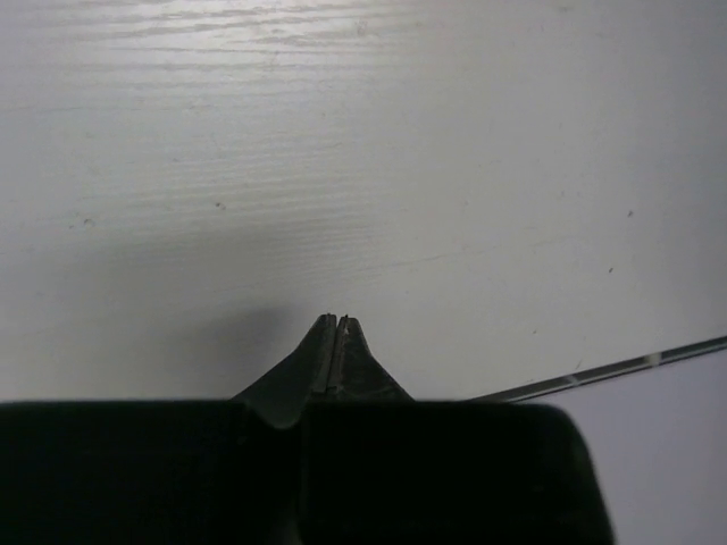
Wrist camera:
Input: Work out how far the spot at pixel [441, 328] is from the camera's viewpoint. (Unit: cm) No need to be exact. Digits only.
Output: 25
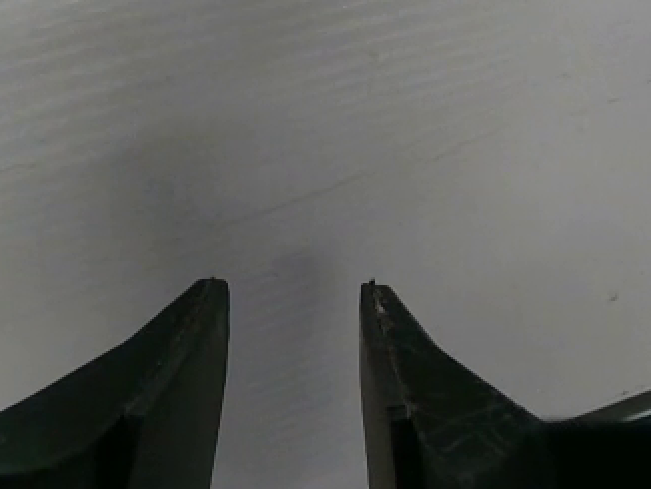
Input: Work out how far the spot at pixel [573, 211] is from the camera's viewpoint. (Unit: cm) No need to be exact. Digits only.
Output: 19
